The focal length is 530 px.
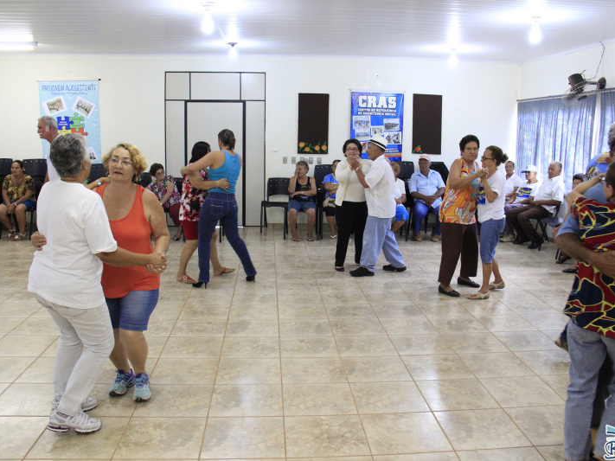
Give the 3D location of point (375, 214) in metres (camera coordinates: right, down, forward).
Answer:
(0.74, -0.17, 5.79)

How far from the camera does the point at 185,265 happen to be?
5532 millimetres

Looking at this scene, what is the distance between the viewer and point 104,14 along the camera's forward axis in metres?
6.28

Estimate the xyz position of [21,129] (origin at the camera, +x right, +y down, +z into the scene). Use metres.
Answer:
(-4.91, -1.74, 9.25)

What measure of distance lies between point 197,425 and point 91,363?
0.63m

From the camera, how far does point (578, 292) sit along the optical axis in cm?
223

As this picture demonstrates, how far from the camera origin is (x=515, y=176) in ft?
28.3

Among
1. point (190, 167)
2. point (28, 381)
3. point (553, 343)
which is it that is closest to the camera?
point (28, 381)

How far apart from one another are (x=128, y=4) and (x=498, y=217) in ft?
14.7

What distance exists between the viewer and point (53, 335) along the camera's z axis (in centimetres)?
402

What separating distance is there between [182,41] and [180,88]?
1.35 meters

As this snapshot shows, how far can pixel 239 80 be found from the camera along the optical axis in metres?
9.18

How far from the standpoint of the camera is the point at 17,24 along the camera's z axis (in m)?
6.90

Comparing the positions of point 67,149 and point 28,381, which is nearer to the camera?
point 67,149

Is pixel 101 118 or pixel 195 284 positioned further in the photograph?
pixel 101 118

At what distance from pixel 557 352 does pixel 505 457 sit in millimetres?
1576

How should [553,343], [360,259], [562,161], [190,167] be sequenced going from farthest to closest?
[562,161]
[360,259]
[190,167]
[553,343]

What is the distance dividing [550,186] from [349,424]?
6263mm

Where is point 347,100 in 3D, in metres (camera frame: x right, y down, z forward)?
(0.70, -2.26, 9.32)

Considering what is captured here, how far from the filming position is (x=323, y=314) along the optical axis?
462 cm

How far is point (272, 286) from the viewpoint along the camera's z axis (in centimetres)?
551

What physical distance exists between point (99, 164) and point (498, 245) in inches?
264

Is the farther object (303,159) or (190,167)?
(303,159)
